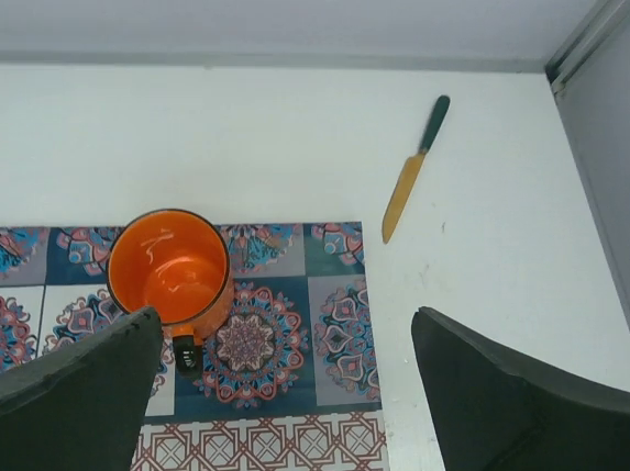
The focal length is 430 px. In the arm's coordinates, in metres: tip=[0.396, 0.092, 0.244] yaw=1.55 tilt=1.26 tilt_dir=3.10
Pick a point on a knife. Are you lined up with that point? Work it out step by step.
Knife: at (411, 169)
Going straight down, the gripper lands at: (273, 386)
Offset right in the picture ≈ 0.140 m
Offset up in the picture ≈ 0.221 m
Picture right, in the arm's axes = (cos(yaw), sin(yaw)) = (cos(1.55), sin(1.55)) = (0.021, 1.000)
Picture up, in the arm's axes = (-sin(yaw), cos(yaw)) = (-1.000, 0.021)
Move = offset right * picture right + offset up * picture up = 0.140 * (0.021, 1.000) + 0.221 * (-1.000, 0.021) = (-0.218, 0.145) m
Target = tip + move = (0.396, 0.092) + (-0.218, 0.145) = (0.178, 0.237) m
Length of the move = sqrt((-0.218)^2 + 0.145^2) = 0.262 m
Lined up (within 0.02 m)? 0.262 >= 0.02, so no
